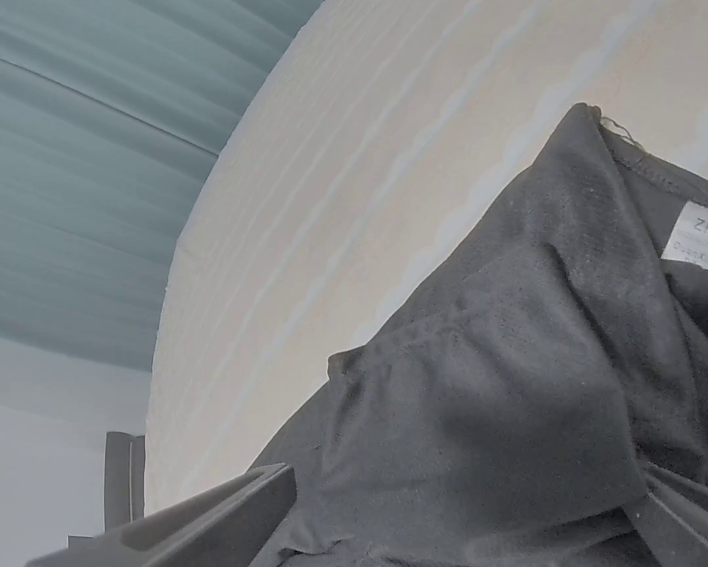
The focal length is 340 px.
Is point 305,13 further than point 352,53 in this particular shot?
Yes

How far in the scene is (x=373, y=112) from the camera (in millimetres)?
294

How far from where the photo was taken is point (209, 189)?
1104 millimetres

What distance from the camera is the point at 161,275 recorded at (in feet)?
6.040

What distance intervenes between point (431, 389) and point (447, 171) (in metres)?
0.125

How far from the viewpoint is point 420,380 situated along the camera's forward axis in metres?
0.136

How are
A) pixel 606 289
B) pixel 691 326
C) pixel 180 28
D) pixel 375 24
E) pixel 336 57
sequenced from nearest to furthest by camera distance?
pixel 691 326
pixel 606 289
pixel 375 24
pixel 336 57
pixel 180 28

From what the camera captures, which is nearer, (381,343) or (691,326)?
(691,326)

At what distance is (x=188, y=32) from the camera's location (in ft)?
3.722

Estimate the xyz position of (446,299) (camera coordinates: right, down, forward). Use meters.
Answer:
(0.039, 0.007, 0.143)

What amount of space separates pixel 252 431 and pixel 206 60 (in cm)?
146.2

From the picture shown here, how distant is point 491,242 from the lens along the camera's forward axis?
13.2cm

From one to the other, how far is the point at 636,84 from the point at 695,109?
0.032 m

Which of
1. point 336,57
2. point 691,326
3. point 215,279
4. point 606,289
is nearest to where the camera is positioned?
point 691,326

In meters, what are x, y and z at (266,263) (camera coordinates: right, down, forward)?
(-0.097, -0.022, 0.384)

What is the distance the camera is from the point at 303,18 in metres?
1.187

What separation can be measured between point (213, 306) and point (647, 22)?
0.581m

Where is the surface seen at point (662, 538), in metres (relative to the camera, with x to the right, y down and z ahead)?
(0.063, 0.057, 0.042)

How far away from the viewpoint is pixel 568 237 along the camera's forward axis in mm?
102

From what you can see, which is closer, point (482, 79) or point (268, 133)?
point (482, 79)

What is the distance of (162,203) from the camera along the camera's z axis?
1584 mm

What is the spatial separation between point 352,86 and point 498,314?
0.345 m

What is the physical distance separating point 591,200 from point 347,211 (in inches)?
7.61
